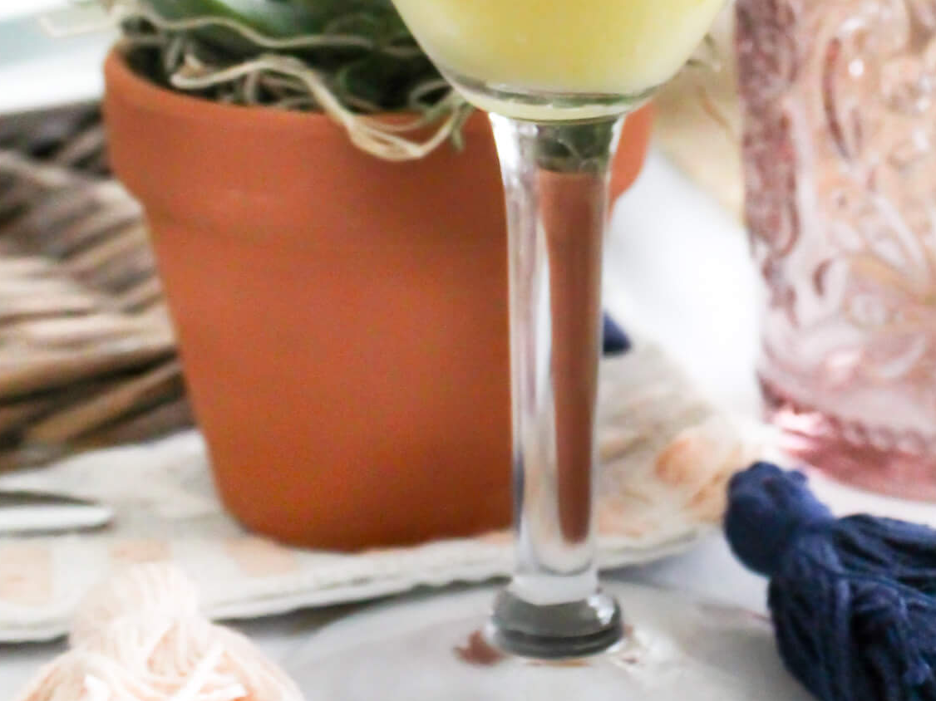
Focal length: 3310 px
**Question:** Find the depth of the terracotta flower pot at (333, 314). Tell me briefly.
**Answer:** The camera is 45 cm from the terracotta flower pot at (333, 314).

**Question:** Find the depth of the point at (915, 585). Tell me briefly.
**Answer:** The camera is 42 cm from the point at (915, 585).

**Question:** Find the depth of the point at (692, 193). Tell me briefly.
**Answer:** The camera is 62 cm from the point at (692, 193).

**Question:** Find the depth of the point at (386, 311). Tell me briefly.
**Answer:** The camera is 46 cm from the point at (386, 311).

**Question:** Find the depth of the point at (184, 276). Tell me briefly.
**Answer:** The camera is 46 cm from the point at (184, 276).

